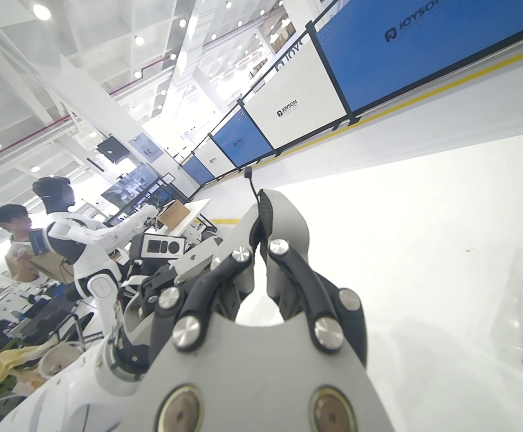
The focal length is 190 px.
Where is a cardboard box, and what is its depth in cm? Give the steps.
Pixel: (175, 212)
Endpoints: (163, 224), (182, 204)
Apparent size = √((182 − 163)² + (224 − 204)²) = 28 px
Actual size ≈ 23.2 cm
Depth = focal length × actual size / apparent size = 190 × 23.2 / 28 = 157.4 cm
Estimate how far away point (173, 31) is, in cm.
428.8
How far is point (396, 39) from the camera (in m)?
1.594
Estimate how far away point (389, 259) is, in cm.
27.8
